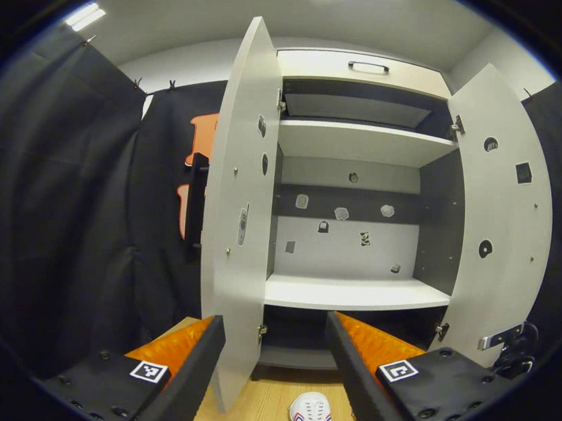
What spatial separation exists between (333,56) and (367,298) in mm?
757

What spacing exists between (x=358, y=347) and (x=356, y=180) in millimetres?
693

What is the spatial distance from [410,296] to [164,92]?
1593mm

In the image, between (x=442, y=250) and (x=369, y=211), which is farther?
(x=369, y=211)

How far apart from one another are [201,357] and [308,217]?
65.5 cm

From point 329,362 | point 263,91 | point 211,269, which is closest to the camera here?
point 211,269

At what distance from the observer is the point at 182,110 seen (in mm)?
985

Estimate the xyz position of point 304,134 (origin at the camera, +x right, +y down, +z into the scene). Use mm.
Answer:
(64, -238, 564)

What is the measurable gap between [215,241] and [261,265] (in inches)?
8.48

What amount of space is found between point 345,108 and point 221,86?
0.764 m

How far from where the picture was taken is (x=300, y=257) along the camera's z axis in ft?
2.369

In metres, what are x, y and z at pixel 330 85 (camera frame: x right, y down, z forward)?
(0.143, -0.404, 0.517)

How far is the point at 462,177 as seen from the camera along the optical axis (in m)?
0.410

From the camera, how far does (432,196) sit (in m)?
0.588

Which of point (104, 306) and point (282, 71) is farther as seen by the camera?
point (104, 306)

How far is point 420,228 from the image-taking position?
2.172ft

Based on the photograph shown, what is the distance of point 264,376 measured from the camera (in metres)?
0.456

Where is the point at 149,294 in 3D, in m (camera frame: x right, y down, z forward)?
(-0.670, 0.483, 0.891)

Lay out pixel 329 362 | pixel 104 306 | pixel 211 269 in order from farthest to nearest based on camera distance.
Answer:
pixel 104 306 → pixel 329 362 → pixel 211 269

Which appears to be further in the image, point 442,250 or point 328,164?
point 328,164

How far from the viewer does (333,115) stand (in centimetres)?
70.3

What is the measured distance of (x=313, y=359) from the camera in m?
0.435

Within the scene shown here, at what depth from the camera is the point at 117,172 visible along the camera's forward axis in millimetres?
849
